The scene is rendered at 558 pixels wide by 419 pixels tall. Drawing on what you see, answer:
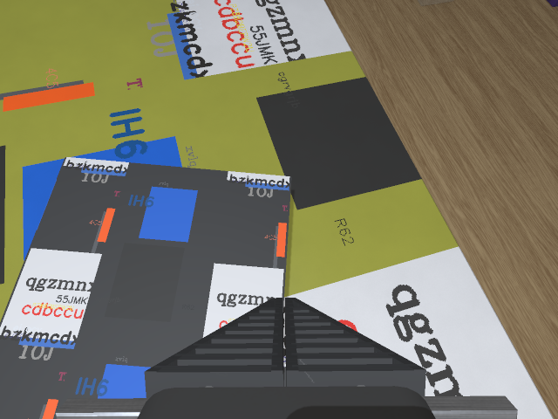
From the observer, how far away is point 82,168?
0.927 feet

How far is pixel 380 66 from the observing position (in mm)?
1627

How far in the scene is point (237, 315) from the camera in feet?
0.789

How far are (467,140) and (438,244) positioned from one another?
135.1 cm

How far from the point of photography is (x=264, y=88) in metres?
0.355

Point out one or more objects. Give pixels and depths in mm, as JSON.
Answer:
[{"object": "book", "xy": [135, 276], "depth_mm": 248}]

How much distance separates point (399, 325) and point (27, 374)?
0.228 m

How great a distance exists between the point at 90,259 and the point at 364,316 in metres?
0.185

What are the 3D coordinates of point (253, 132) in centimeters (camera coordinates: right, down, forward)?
(-2.2, -6.6, 33.1)

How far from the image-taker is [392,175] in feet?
1.047

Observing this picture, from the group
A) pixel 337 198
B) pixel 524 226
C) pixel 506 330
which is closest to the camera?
pixel 337 198

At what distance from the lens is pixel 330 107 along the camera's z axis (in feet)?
1.144

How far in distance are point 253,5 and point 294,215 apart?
24.7cm

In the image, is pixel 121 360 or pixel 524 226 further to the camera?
pixel 524 226

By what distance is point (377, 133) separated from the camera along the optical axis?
33.9 centimetres

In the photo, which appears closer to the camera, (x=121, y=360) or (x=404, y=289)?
(x=121, y=360)

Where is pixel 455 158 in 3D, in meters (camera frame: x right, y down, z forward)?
(0.647, -0.187, 1.428)

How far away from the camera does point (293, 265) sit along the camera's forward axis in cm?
27.8
